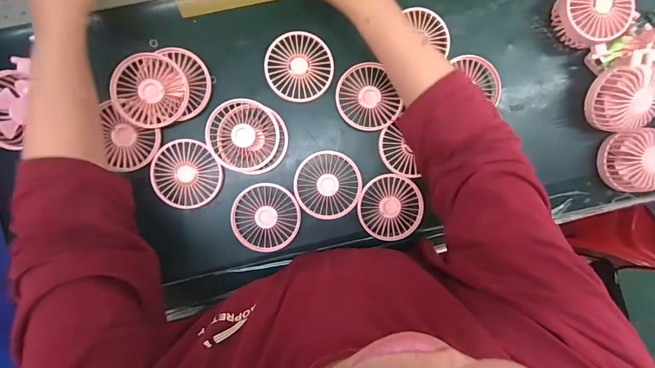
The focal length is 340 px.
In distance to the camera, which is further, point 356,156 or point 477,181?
point 356,156

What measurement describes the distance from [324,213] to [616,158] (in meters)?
0.406

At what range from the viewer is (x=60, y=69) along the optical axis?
320mm

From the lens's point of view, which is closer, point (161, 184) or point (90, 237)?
point (90, 237)

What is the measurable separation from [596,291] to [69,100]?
1.558 ft

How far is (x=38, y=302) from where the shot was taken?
0.274 meters

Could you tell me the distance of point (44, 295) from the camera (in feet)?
0.901

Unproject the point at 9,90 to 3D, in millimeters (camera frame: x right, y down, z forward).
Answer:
(-377, -110, 399)

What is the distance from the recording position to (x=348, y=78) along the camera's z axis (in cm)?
44.6

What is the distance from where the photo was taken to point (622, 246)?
77.4 centimetres

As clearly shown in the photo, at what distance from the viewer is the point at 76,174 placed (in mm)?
329

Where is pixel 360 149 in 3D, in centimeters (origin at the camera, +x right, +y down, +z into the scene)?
(4.5, -4.6, 45.3)

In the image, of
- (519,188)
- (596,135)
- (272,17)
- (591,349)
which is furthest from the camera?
(596,135)

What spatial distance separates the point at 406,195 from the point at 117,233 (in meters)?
0.342

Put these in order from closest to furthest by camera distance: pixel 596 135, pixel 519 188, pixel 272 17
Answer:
pixel 519 188 < pixel 272 17 < pixel 596 135

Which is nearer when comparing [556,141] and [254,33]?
[254,33]

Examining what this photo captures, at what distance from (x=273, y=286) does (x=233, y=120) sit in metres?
0.213

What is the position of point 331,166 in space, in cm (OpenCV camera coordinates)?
(0.5, -2.4, 44.9)

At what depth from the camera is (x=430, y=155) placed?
39.1 centimetres

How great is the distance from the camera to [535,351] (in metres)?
0.200

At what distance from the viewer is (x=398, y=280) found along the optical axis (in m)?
0.309

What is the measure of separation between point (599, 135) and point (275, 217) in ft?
1.528

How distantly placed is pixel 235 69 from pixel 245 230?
0.210m
